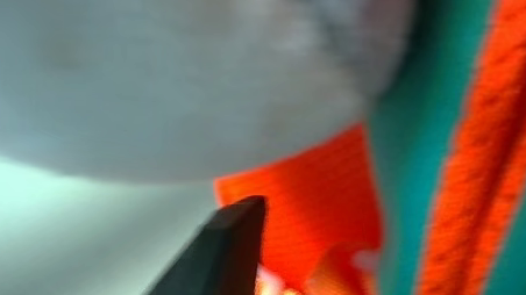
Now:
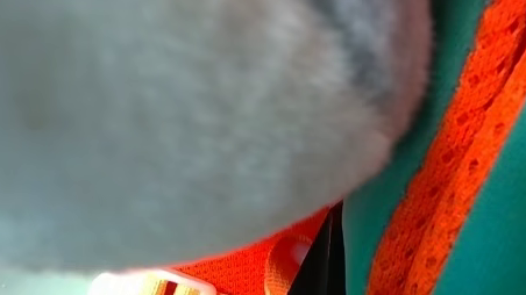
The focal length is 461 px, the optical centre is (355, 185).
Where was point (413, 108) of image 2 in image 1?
moved
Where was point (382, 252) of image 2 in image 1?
moved
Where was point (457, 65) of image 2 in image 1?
moved
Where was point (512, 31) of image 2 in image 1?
moved
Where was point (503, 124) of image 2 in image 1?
moved
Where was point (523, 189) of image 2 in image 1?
moved
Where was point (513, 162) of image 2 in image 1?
moved
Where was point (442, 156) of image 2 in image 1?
moved
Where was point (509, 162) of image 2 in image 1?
moved
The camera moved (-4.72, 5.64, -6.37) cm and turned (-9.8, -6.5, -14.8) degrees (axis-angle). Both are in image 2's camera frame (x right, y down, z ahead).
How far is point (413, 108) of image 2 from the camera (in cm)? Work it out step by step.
Same point in image 1: it moved, so can't triangulate
Estimated depth ≈ 6.9 cm
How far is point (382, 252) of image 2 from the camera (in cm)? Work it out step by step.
Same point in image 1: it moved, so can't triangulate
Estimated depth ≈ 7.1 cm
